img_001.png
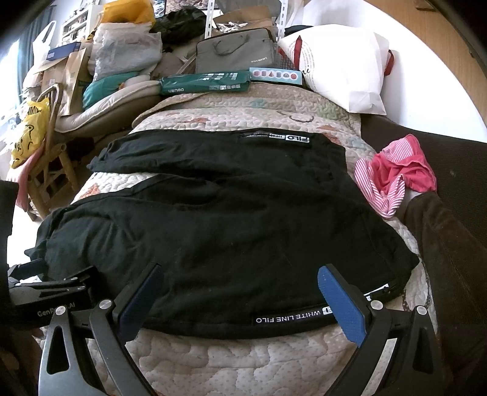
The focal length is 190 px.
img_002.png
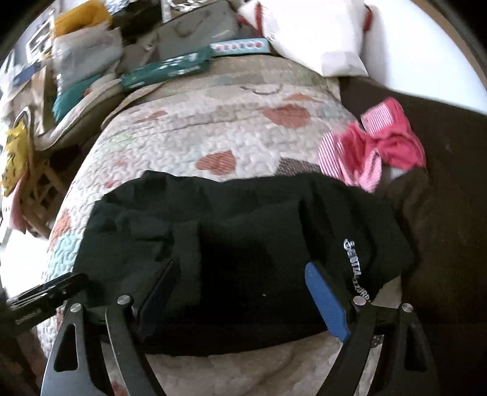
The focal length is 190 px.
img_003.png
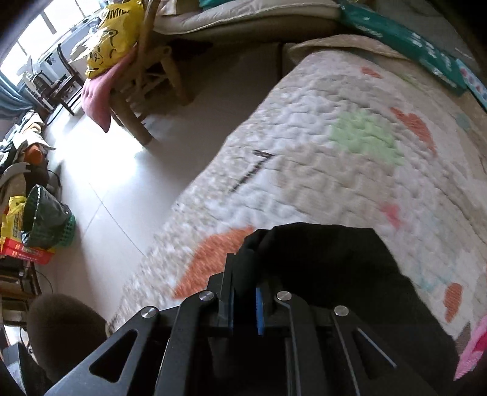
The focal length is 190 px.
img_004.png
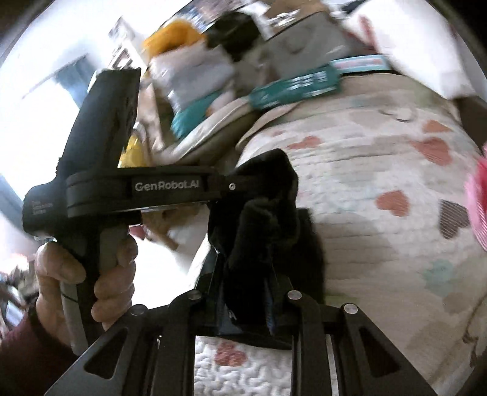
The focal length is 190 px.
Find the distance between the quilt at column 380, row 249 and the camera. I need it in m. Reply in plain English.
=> It's about 0.205 meters away.
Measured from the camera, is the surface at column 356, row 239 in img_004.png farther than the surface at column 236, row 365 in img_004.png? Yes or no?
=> yes
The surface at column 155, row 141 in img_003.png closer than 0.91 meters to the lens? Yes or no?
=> yes
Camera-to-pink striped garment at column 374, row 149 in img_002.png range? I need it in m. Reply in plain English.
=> I'd say 0.218 meters.
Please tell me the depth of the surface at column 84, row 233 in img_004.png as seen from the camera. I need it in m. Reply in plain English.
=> Depth: 0.085 meters.
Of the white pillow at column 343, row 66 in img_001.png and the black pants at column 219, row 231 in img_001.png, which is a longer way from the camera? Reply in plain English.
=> The white pillow, I'd say.
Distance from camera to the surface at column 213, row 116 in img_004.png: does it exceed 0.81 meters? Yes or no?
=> no
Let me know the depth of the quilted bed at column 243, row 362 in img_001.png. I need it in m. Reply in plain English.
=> I'd estimate 0.107 meters.
